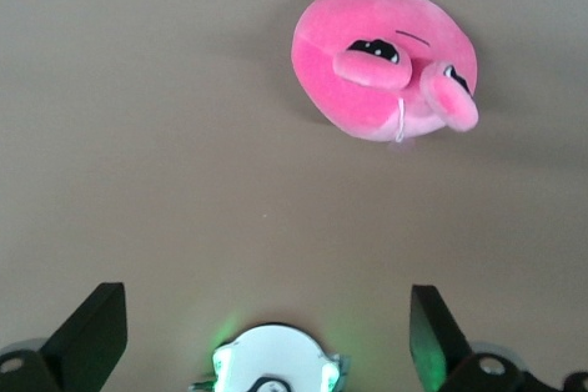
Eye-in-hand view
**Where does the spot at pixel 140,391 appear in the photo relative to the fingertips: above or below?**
below

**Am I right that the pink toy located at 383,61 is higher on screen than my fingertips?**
yes

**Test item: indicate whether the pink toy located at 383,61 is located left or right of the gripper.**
right

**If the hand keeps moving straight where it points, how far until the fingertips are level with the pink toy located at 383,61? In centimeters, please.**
21.7

